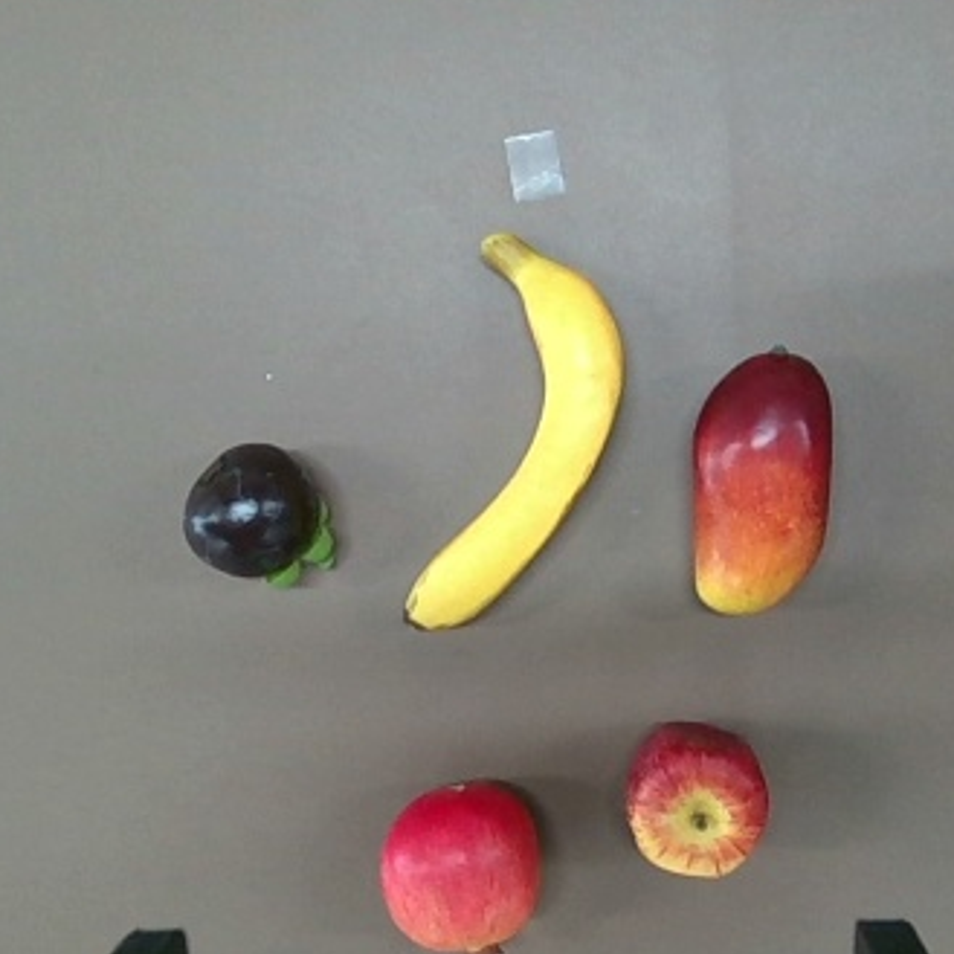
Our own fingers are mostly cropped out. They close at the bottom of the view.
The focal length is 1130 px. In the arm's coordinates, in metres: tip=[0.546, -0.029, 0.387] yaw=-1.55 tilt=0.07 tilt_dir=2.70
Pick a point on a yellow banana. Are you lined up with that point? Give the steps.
Yellow banana: pixel (465, 578)
Spot straight below the gripper: (606, 529)
Gap right in the image ~ -0.064 m
Gap up in the image ~ -0.017 m
Image right, in the arm's axes = (cos(yaw), sin(yaw)) = (cos(-1.55), sin(-1.55)) = (0.021, -1.000)
Image up, in the arm's axes = (-sin(yaw), cos(yaw)) = (1.000, 0.021)
Move = gap right * image right + gap up * image up = -0.064 * (0.021, -1.000) + (-0.017) * (1.000, 0.021) = (-0.018, 0.064) m
New position = tip + move = (0.546, -0.029) + (-0.018, 0.064) = (0.528, 0.035) m
Length of the move = sqrt((-0.018)**2 + 0.064**2) = 0.066 m
Lined up (within 0.02 m)? 0.066 >= 0.02, so no
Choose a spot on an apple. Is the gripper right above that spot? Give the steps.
Apple: pixel (697, 801)
Spot straight below the gripper: (606, 529)
Gap right in the image ~ 0.042 m
Gap up in the image ~ -0.118 m
Image right, in the arm's axes = (cos(yaw), sin(yaw)) = (cos(-1.55), sin(-1.55)) = (0.021, -1.000)
Image up, in the arm's axes = (-sin(yaw), cos(yaw)) = (1.000, 0.021)
Move = gap right * image right + gap up * image up = 0.042 * (0.021, -1.000) + (-0.118) * (1.000, 0.021) = (-0.117, -0.044) m
New position = tip + move = (0.546, -0.029) + (-0.117, -0.044) = (0.429, -0.073) m
Length of the move = sqrt((-0.117)**2 + (-0.044)**2) = 0.125 m
Lined up (within 0.02 m)? 0.125 >= 0.02, so no
